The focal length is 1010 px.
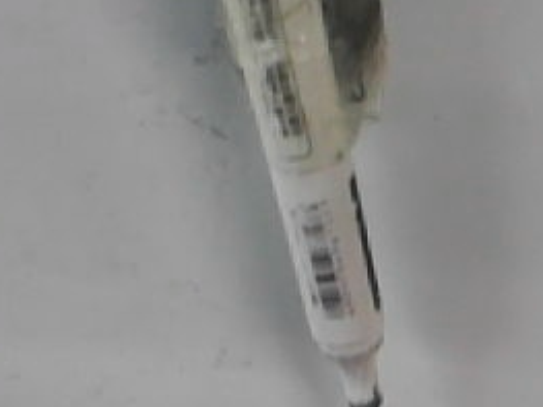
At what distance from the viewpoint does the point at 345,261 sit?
0.608 ft

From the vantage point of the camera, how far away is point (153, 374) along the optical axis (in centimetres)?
22.3

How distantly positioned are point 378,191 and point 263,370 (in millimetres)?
49

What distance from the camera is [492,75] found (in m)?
0.193

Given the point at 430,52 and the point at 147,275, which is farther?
the point at 147,275

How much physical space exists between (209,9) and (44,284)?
0.225 ft

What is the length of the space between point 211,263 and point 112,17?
0.174ft

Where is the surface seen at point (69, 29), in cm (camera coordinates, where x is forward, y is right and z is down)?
(19.6, -3.8, -3.2)

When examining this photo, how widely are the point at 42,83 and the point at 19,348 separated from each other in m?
0.060

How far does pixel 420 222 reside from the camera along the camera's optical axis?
0.205m

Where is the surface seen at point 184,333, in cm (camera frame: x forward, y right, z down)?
(21.9, -1.9, 2.8)

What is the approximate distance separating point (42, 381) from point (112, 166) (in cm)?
5.4

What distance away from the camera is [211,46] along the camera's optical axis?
19.5 centimetres

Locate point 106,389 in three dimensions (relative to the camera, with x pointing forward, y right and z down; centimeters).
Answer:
(22.5, -3.7, 4.1)

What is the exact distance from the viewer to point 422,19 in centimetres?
19.0

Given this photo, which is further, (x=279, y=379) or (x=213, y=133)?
(x=279, y=379)

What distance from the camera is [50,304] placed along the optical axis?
0.716 feet

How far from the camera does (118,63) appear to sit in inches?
7.78

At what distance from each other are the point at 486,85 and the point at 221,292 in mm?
69

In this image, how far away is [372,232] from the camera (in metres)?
0.207
